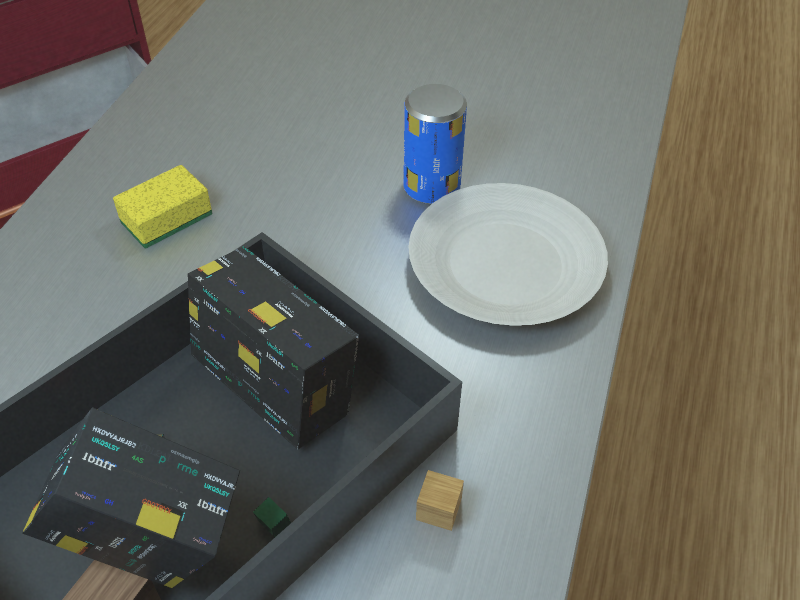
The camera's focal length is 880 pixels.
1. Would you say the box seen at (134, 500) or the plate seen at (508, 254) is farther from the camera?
plate
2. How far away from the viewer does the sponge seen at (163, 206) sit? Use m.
0.936
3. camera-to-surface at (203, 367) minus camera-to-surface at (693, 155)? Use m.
-1.191
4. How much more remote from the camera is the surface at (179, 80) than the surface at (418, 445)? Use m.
0.405
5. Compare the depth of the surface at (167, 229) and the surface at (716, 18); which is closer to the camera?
surface at (167, 229)
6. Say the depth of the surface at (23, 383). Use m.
0.829
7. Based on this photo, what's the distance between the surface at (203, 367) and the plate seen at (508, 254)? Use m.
0.341
